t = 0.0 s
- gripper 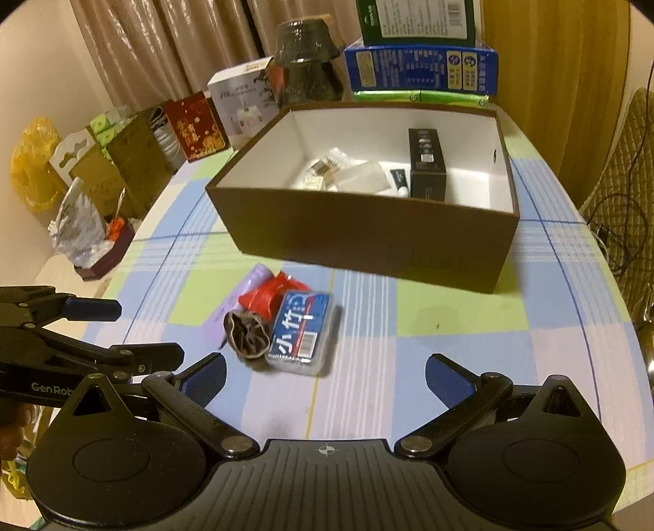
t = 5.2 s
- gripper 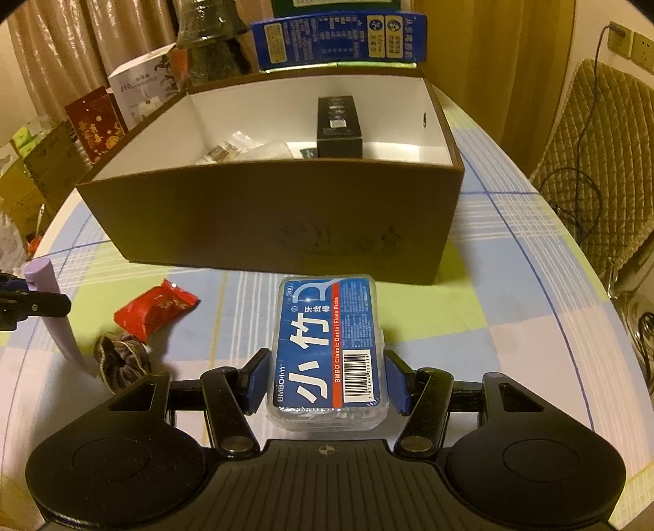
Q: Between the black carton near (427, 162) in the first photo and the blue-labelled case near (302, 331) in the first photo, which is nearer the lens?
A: blue-labelled case
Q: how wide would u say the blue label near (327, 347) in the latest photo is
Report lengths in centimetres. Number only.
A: 4.3
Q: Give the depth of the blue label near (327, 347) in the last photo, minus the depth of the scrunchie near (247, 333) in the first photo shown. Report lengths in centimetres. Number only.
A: -16.0
